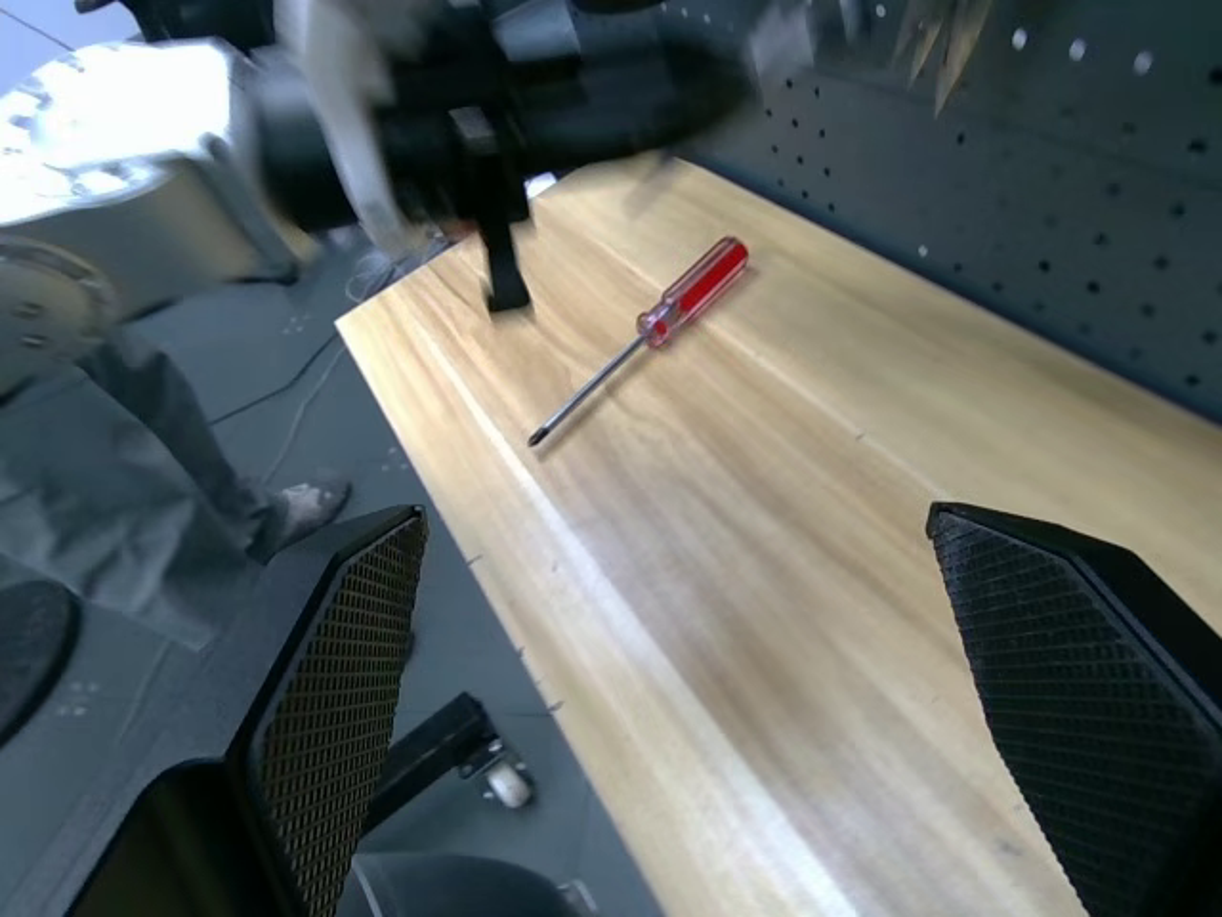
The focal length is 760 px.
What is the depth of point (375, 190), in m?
0.191
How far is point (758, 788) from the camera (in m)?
0.282
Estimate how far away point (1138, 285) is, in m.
0.303
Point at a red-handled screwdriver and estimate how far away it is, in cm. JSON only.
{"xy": [722, 262], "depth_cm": 45.3}
